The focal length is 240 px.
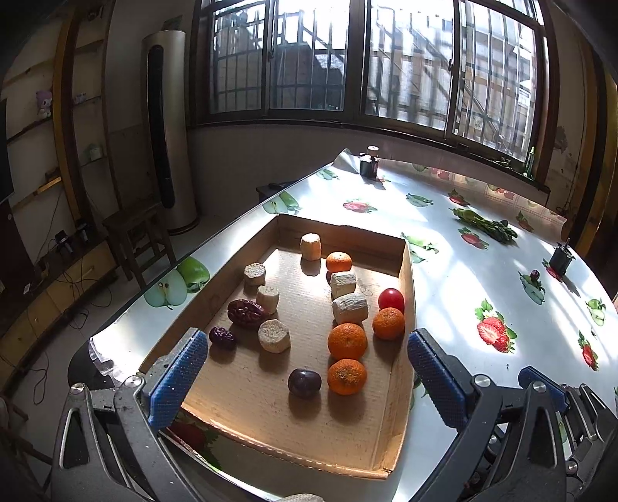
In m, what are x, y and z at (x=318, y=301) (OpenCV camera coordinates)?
(0.011, 0.046, 0.264)

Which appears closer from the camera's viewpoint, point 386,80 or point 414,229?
point 414,229

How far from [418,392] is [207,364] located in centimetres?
19.5

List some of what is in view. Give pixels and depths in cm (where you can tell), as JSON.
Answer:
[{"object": "red tomato", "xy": [391, 298], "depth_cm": 24.0}, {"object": "stool", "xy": [133, 217], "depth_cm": 113.1}, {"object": "dark jar", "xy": [369, 162], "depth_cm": 65.1}, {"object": "shallow cardboard tray", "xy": [408, 270], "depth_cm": 27.2}, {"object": "dark plum", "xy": [304, 382], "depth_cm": 16.8}, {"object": "small black container", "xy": [562, 259]}]

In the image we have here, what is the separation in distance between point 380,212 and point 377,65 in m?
1.251

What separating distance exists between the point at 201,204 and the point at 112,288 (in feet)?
3.635

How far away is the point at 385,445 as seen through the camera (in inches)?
5.16

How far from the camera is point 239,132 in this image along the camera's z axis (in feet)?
4.836

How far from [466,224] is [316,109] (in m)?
1.295

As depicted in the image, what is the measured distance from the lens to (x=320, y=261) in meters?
0.323

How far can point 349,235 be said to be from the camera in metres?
0.339

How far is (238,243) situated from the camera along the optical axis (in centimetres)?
33.5

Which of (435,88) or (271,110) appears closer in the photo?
(435,88)

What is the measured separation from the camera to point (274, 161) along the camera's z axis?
1.510 m

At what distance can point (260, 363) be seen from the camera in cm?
19.7

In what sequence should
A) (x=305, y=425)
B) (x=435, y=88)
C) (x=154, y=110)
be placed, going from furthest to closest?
(x=154, y=110), (x=435, y=88), (x=305, y=425)

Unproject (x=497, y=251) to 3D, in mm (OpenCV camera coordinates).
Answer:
(396, -19, 381)

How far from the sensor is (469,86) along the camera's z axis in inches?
33.73
